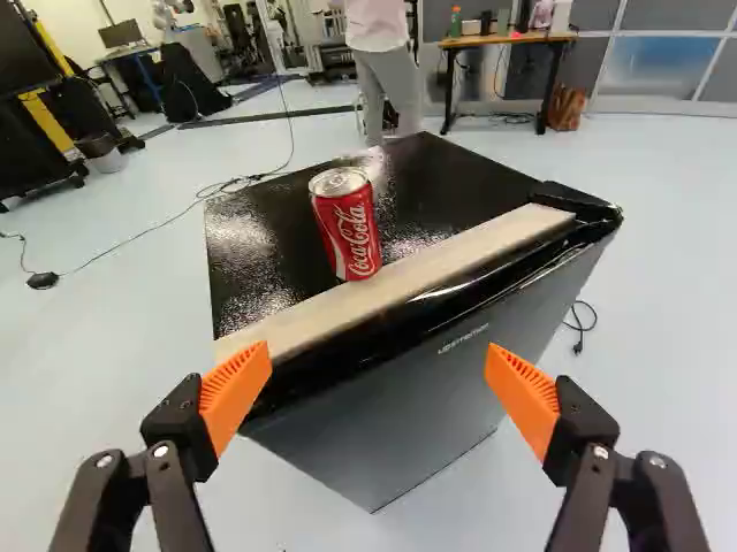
the red drink can near x=354, y=238 observed depth: 0.27 metres
nearer of the fridge door near x=403, y=403 and the surface at x=551, y=120: The fridge door near x=403, y=403
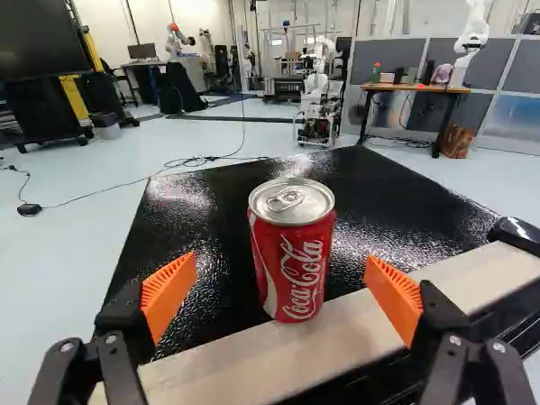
the black fitting near x=526, y=239 observed depth: 0.21 metres
nearer of the wooden table near x=417, y=87 and the upright can near x=294, y=261: The upright can
